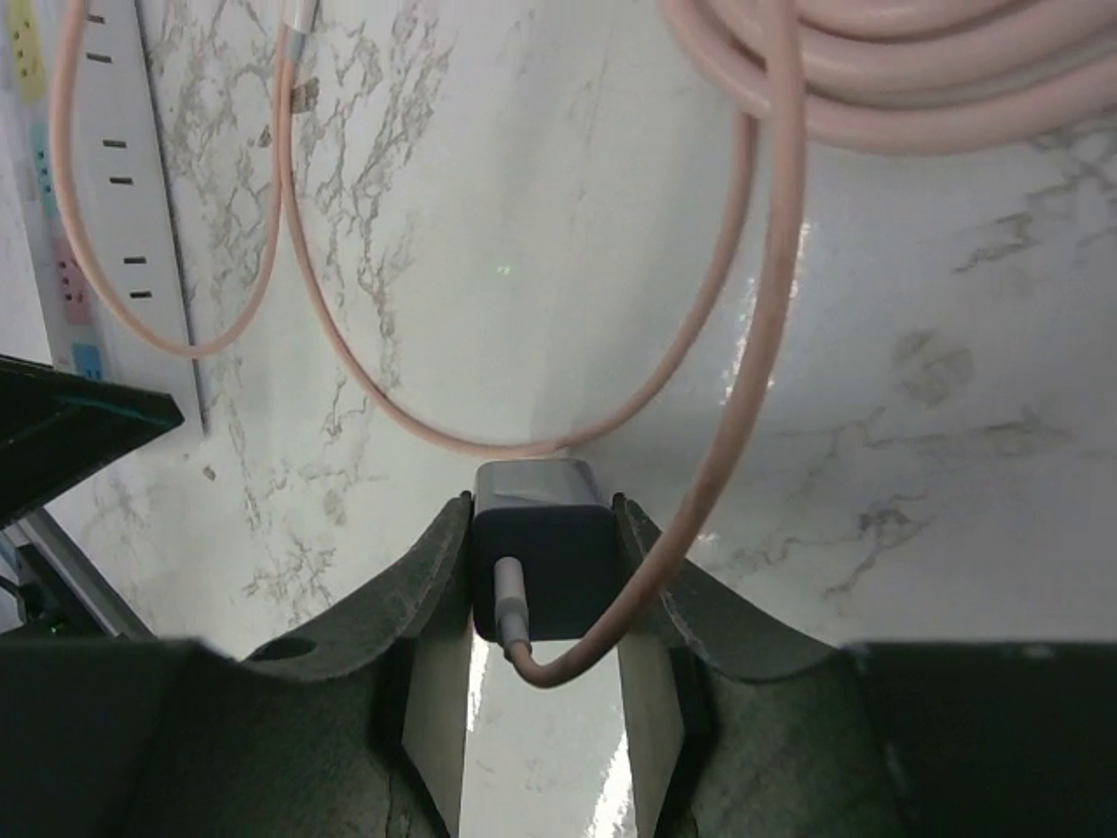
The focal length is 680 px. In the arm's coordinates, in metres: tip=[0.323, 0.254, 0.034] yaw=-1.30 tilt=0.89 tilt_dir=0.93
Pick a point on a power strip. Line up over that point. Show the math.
Power strip: pixel (117, 164)
Spot straight below the gripper: (604, 490)
Gap right in the image ≈ -0.207 m
Gap up in the image ≈ 0.094 m
Image right, in the arm's axes = (cos(yaw), sin(yaw)) = (cos(-1.30), sin(-1.30)) = (0.267, -0.964)
Image up, in the arm's axes = (-sin(yaw), cos(yaw)) = (0.964, 0.267)
Move = gap right * image right + gap up * image up = -0.207 * (0.267, -0.964) + 0.094 * (0.964, 0.267) = (0.035, 0.225) m
New position = tip + move = (0.323, 0.254) + (0.035, 0.225) = (0.358, 0.479) m
Distance to move = sqrt(0.035^2 + 0.225^2) = 0.228 m
Lined up before moving (within 0.02 m)? 0.228 >= 0.02, so no
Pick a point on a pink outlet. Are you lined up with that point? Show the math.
Pink outlet: pixel (72, 280)
Spot straight below the gripper: (604, 490)
Gap right in the image ≈ -0.232 m
Gap up in the image ≈ 0.052 m
Image right, in the arm's axes = (cos(yaw), sin(yaw)) = (cos(-1.30), sin(-1.30)) = (0.267, -0.964)
Image up, in the arm's axes = (-sin(yaw), cos(yaw)) = (0.964, 0.267)
Move = gap right * image right + gap up * image up = -0.232 * (0.267, -0.964) + 0.052 * (0.964, 0.267) = (-0.012, 0.238) m
New position = tip + move = (0.323, 0.254) + (-0.012, 0.238) = (0.311, 0.492) m
Distance to move = sqrt((-0.012)^2 + 0.238^2) = 0.238 m
Lined up (within 0.02 m)? 0.238 >= 0.02, so no
